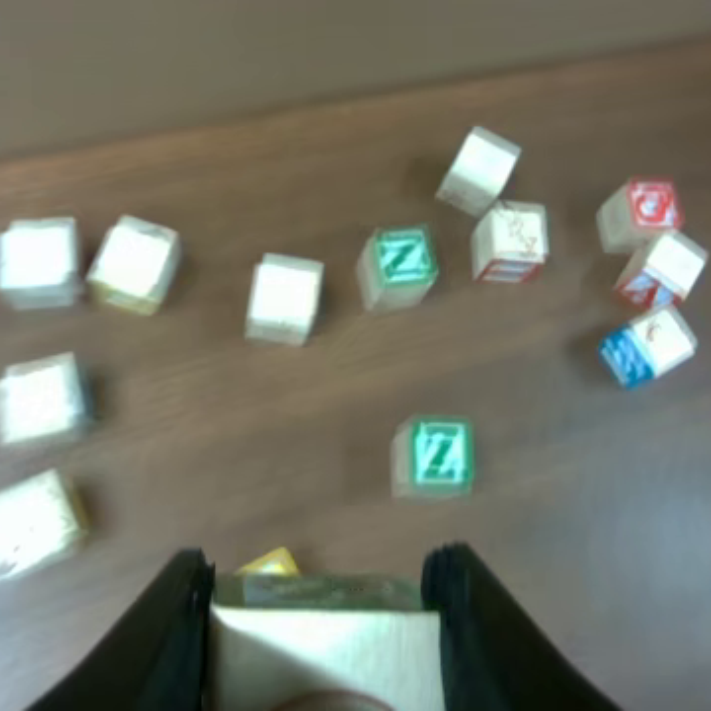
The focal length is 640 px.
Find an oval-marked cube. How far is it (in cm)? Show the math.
Pixel: (652, 344)
Endpoints: (612, 370), (684, 324)
Size in pixels = √((684 − 612)² + (370 − 324)²) = 85 px
Physical size ≈ 4.3 cm
Distance from the camera = focal length × physical size / size in pixels = 640 × 4.3 / 85 = 32.4 cm
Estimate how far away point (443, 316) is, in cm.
35.4
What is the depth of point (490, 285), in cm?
36.4
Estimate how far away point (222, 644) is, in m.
0.080
